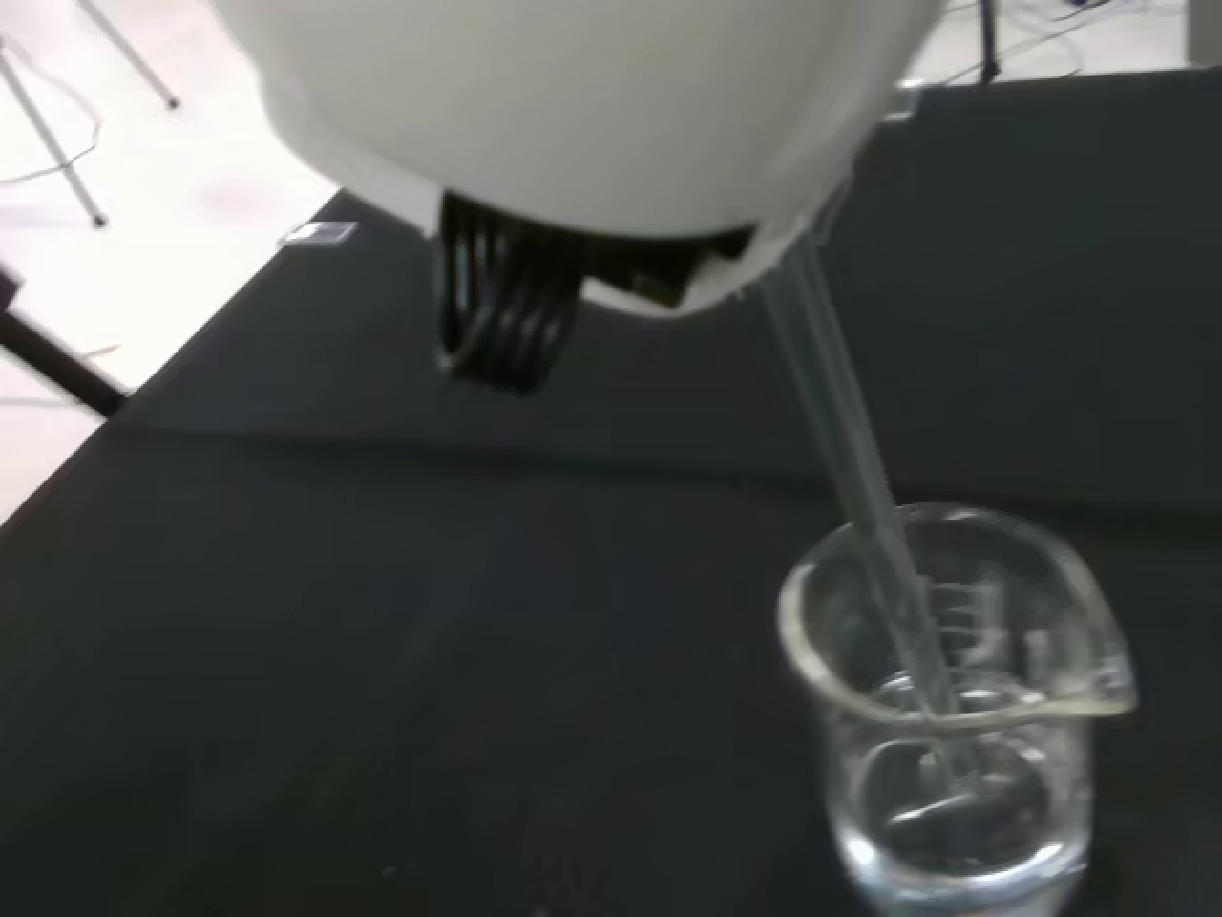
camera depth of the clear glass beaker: 0.31 metres.
